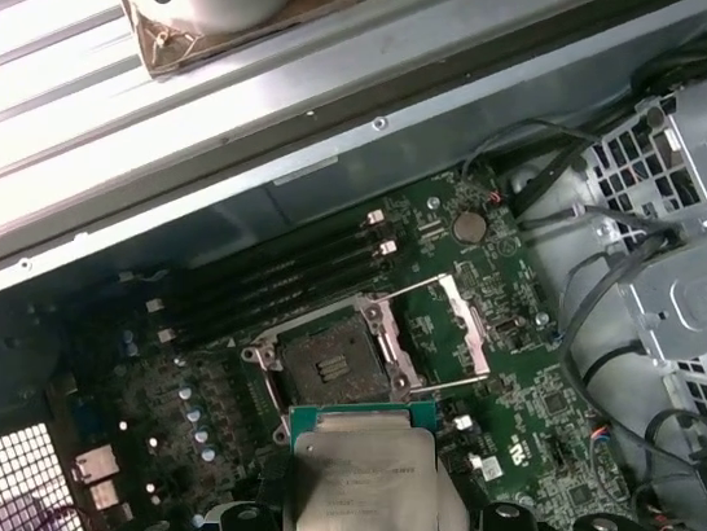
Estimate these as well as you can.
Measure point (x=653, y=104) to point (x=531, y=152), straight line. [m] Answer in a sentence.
A string stretched from point (x=653, y=104) to point (x=531, y=152) would measure 0.092 m.
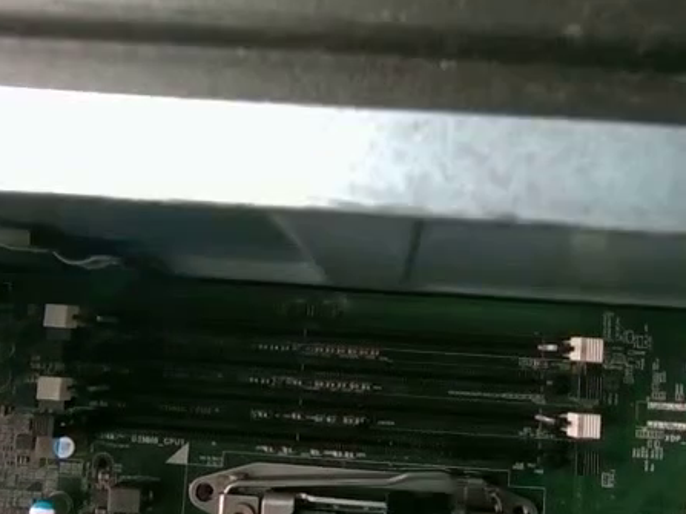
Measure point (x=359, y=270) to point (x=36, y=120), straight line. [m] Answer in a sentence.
A string stretched from point (x=359, y=270) to point (x=36, y=120) would measure 0.119 m.
